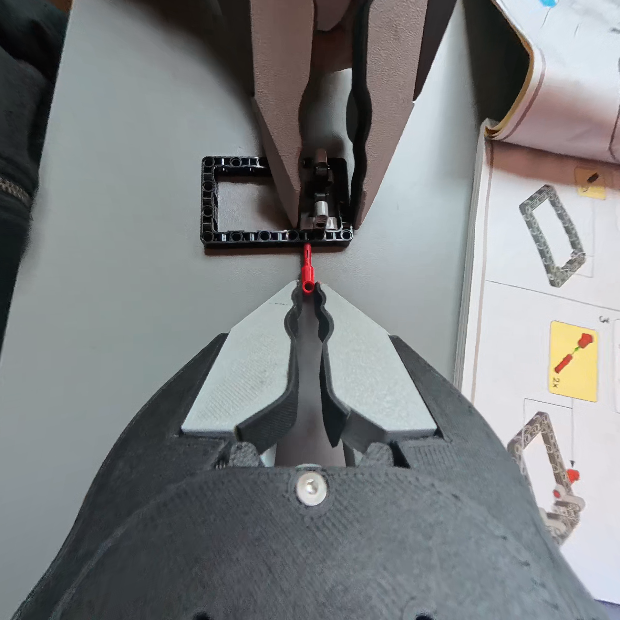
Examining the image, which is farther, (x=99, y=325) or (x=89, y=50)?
(x=89, y=50)

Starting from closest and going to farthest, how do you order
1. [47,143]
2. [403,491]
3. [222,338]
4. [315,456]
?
[403,491], [222,338], [315,456], [47,143]

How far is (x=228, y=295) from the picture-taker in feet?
0.493

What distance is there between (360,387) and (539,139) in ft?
0.650

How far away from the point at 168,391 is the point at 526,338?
0.610 ft

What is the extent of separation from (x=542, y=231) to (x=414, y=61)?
0.130 m

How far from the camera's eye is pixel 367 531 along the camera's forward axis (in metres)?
0.044

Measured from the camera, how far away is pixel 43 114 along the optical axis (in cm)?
16.2

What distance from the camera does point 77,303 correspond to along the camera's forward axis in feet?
0.470

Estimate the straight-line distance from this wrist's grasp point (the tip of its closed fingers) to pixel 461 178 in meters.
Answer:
0.129

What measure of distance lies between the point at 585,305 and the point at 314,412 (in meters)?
0.178

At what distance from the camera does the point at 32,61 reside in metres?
0.164

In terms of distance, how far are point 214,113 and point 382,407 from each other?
203 mm

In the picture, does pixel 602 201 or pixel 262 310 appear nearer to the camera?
pixel 262 310

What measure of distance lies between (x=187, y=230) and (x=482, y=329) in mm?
185

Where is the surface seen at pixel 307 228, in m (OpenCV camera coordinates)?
(-0.002, -0.048, 0.155)

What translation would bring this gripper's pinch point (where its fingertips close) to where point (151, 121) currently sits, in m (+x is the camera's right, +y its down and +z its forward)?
(-0.101, -0.106, 0.014)

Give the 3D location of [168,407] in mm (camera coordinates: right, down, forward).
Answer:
(-38, 26, 69)

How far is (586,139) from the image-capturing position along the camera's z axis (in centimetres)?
15.5

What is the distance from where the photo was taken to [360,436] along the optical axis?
0.068 meters

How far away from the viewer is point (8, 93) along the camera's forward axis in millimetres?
140

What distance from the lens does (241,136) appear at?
16.9 cm

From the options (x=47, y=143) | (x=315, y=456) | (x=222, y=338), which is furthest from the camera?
(x=47, y=143)

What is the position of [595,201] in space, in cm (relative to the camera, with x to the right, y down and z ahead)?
(19.0, -7.2, 17.3)

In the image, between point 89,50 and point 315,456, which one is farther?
point 89,50

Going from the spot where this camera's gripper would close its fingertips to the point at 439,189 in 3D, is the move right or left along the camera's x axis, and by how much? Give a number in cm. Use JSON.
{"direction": "right", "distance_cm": 8.6}

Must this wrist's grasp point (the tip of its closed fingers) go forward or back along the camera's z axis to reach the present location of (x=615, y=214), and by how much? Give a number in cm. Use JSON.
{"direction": "forward", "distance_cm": 2.0}
